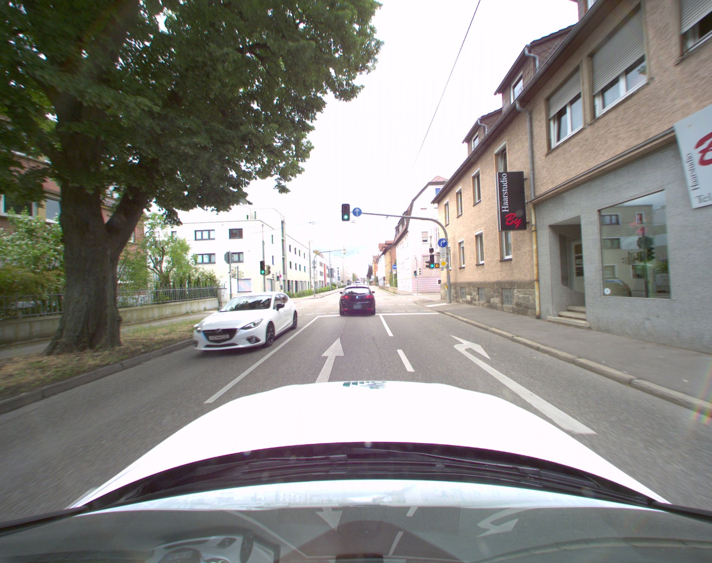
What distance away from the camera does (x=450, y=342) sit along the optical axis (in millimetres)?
6692

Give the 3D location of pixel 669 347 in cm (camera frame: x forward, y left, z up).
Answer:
(490, -568, -123)

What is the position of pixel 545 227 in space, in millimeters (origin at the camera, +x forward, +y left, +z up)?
(8301, -5744, 1608)

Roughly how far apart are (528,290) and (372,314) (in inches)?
249

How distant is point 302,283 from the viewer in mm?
54307

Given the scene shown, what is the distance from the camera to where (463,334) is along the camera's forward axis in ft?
24.8

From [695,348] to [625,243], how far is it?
98.3 inches

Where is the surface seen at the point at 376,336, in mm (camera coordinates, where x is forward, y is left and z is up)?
(7654, -445, -1594)

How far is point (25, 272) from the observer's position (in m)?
8.08

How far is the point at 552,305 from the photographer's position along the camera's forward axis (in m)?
8.13

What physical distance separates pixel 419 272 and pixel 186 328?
979 inches

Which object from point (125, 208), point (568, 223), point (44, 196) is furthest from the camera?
point (568, 223)

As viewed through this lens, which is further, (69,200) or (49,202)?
(69,200)

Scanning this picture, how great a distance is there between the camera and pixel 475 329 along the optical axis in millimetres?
8425

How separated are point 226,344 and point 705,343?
9.45 metres

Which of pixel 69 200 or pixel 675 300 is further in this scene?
pixel 69 200

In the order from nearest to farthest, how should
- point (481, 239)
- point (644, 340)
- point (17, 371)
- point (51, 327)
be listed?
point (17, 371) < point (644, 340) < point (51, 327) < point (481, 239)

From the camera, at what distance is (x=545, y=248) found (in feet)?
27.3

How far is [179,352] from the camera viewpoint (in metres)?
6.99

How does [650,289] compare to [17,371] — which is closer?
[17,371]

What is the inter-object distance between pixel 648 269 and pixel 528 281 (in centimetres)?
371

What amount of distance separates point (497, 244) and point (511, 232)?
1.16 m

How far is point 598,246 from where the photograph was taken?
6508mm
